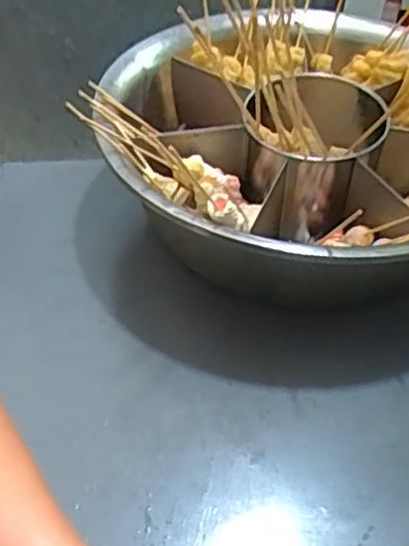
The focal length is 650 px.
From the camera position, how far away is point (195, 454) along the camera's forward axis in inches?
20.22

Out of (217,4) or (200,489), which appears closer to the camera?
(200,489)

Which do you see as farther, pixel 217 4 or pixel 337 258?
pixel 217 4

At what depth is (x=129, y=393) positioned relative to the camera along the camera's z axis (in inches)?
22.11

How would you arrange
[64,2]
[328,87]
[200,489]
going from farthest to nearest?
[64,2]
[328,87]
[200,489]

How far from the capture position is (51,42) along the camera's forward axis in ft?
4.654

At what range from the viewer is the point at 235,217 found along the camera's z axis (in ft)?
1.805

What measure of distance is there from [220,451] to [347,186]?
292 mm

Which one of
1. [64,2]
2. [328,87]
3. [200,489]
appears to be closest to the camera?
[200,489]

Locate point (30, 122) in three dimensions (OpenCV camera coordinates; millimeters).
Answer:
(-371, -303, 1464)

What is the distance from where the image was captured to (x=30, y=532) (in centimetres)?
28.2

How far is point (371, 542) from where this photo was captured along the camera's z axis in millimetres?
462

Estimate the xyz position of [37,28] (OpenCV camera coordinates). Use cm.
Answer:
(-33.3, -46.3, 140.8)

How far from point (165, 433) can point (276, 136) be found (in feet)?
1.033

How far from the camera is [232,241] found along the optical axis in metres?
0.528

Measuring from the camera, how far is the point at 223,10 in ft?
2.557

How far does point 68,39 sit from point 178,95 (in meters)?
0.741

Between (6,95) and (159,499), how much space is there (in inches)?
45.94

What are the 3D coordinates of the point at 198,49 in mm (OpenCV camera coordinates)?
(-8, -221, 737)

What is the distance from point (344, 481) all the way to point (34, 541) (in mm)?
296

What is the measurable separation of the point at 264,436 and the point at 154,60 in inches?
16.32

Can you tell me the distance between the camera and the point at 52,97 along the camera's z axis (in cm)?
142.2
